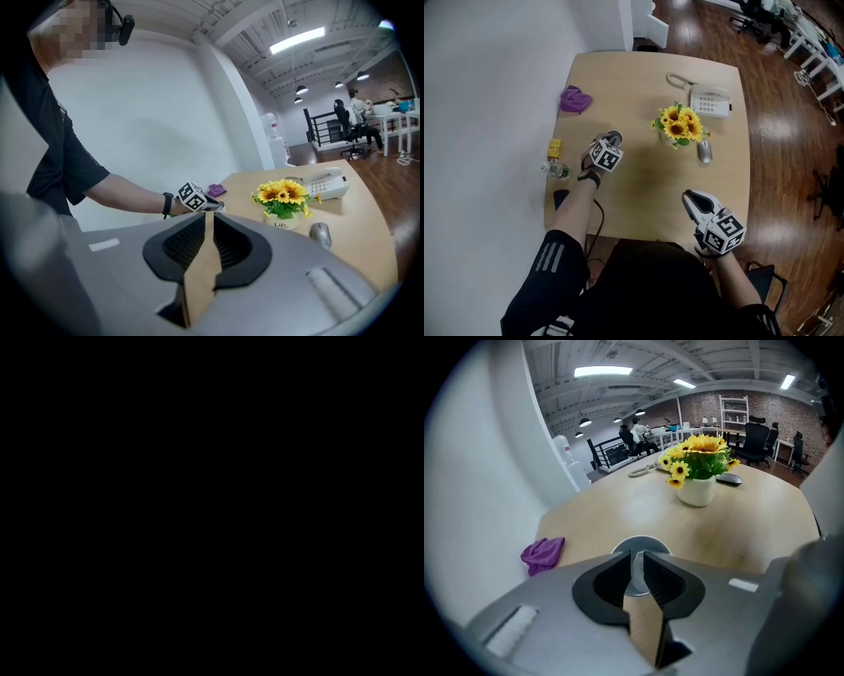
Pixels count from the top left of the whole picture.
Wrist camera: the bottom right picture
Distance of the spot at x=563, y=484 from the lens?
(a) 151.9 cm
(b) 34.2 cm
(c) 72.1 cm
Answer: (c) 72.1 cm
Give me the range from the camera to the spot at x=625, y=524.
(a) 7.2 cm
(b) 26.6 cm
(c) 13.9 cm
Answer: (b) 26.6 cm
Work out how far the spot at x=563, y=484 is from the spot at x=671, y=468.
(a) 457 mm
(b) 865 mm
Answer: (b) 865 mm
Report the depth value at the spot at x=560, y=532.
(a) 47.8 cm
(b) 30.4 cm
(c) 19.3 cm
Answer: (b) 30.4 cm
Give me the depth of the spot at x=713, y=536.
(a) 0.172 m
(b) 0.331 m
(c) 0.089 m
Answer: (a) 0.172 m
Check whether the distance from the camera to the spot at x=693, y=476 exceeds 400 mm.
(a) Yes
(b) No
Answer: (b) No
